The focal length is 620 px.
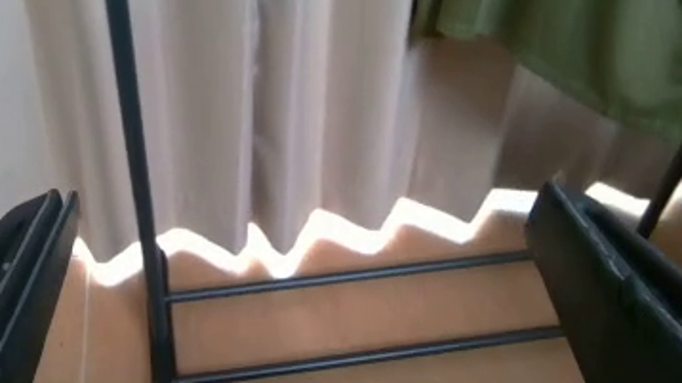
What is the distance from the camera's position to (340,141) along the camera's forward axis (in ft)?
3.454

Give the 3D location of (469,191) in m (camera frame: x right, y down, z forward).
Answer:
(0.227, 0.002, 1.181)

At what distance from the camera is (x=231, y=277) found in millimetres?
1083

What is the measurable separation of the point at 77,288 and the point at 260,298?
1.051 ft

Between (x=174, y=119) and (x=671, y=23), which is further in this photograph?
(x=174, y=119)

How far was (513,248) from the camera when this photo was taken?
1205 mm

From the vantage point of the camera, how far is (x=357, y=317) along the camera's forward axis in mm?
1043

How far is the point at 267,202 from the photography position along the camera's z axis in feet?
3.448

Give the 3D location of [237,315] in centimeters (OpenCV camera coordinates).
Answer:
(-17.4, 20.6, 101.9)

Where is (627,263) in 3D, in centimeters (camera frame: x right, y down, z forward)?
(5.8, 1.5, 13.6)

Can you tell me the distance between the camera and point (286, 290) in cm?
107.1

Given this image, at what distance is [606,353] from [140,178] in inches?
26.74

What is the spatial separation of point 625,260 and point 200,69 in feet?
2.701

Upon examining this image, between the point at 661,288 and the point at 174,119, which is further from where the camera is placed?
the point at 174,119

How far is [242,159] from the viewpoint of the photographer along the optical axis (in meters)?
0.984

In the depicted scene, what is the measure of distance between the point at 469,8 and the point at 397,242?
48.2 centimetres

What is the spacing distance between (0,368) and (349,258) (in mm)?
1046

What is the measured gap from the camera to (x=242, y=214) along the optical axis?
3.482 ft

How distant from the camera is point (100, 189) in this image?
0.940 meters

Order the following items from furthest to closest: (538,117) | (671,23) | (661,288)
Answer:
1. (538,117)
2. (671,23)
3. (661,288)

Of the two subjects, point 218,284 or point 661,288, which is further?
point 218,284

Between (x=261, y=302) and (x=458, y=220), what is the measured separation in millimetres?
415

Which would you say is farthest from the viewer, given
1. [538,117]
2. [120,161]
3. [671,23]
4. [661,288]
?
[538,117]
